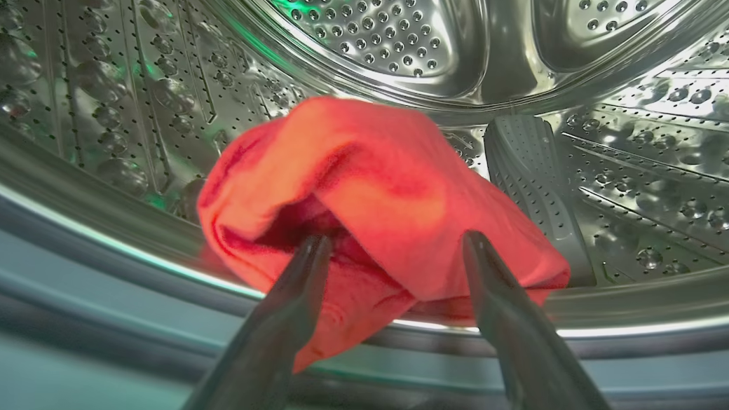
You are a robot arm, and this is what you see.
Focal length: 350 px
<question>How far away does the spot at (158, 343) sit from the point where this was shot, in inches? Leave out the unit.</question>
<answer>4.9</answer>
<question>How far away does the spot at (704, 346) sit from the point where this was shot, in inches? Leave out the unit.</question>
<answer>3.8</answer>
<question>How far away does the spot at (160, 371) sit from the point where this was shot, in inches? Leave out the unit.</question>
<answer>4.7</answer>
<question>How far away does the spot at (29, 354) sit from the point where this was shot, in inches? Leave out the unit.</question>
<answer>4.1</answer>
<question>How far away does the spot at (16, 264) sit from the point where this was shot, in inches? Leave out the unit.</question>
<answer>4.4</answer>
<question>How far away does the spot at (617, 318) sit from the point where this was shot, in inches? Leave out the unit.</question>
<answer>4.4</answer>
